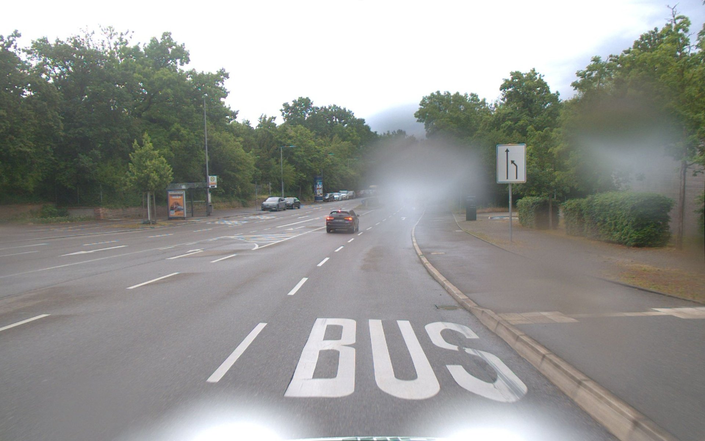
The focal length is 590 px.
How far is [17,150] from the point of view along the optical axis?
3788 centimetres

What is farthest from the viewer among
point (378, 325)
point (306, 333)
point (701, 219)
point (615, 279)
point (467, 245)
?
point (467, 245)

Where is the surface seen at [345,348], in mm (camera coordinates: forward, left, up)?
(7061, 148, -1494)

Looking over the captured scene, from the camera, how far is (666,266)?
568 inches

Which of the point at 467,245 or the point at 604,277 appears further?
the point at 467,245

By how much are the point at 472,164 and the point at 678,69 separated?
4491 centimetres

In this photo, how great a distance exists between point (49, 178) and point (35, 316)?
42.2 metres

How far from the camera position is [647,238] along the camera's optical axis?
2019cm

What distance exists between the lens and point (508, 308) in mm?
9087

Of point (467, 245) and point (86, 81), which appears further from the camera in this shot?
point (86, 81)

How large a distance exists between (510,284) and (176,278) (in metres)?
7.58

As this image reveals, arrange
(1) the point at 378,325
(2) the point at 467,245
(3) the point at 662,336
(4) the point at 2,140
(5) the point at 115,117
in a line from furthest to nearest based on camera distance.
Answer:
(5) the point at 115,117, (4) the point at 2,140, (2) the point at 467,245, (1) the point at 378,325, (3) the point at 662,336

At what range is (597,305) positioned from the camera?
9.21m

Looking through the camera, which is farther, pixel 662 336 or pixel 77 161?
pixel 77 161

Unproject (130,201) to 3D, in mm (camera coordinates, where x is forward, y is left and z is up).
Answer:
(49570, 19073, 1186)

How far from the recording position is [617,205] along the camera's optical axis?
22000mm

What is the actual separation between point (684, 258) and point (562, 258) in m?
3.38

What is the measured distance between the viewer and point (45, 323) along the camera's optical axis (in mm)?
8234

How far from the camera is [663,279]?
39.5 feet

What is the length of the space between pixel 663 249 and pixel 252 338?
16.0 metres

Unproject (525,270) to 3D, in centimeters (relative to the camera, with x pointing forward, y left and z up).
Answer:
(1555, -439, -133)

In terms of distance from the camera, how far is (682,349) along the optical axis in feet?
20.0

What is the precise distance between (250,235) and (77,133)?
20711 millimetres
